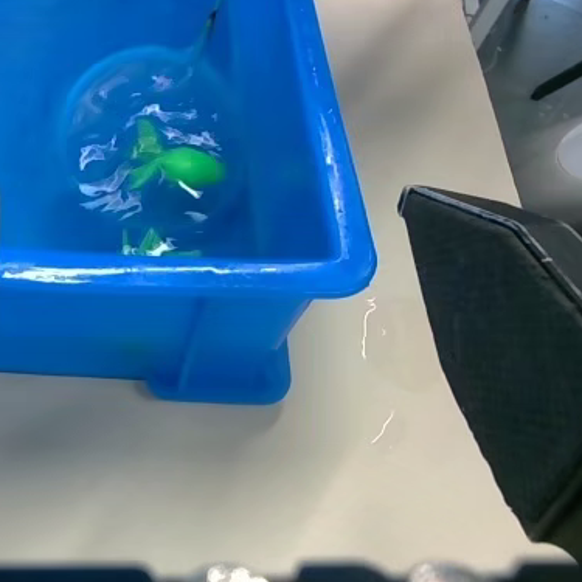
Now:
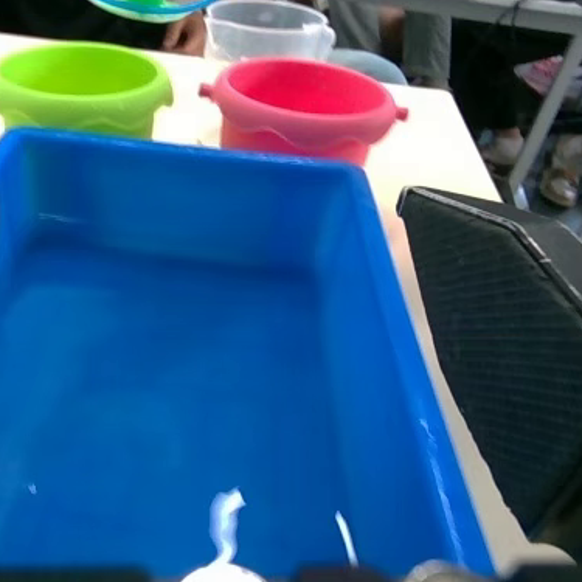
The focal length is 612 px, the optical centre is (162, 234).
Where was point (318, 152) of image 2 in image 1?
out of view
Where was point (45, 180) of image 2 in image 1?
out of view
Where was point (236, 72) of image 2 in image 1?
out of view
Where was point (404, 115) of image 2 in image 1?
out of view
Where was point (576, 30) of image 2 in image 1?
out of view
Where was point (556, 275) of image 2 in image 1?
on the gripper
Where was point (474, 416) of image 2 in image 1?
on the gripper
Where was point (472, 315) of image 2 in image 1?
on the gripper
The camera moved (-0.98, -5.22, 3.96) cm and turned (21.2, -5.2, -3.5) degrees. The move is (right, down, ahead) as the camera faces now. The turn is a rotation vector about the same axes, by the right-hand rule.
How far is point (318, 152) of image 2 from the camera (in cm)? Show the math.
Match in image 1: out of view, so can't triangulate
Estimated depth ≈ 36.1 cm
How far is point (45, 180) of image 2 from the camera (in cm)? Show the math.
Match in image 1: out of view, so can't triangulate
Estimated depth ≈ 34.9 cm
